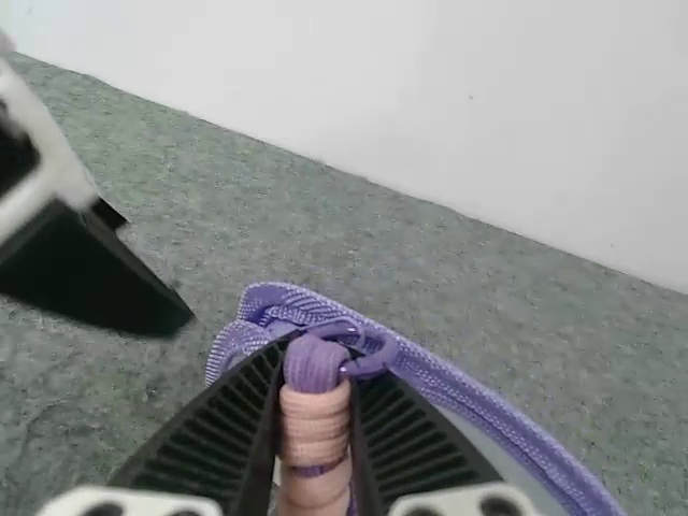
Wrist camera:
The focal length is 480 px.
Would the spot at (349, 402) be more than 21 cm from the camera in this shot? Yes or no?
No
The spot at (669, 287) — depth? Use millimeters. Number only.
580
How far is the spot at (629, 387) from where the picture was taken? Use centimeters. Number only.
41.5
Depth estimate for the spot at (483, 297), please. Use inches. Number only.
17.4
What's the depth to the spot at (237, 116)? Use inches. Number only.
21.6
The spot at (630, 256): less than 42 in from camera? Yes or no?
Yes
